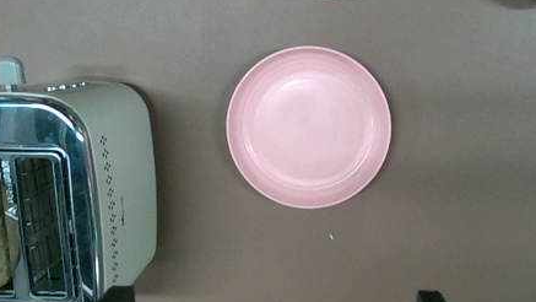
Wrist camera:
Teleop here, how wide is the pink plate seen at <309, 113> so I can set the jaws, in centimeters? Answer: Maybe 19.9 centimeters.
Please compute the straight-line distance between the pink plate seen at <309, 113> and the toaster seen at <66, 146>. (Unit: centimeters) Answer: Roughly 27.6 centimeters.
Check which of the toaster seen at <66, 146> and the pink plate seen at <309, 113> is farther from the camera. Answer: The pink plate lies farther out.
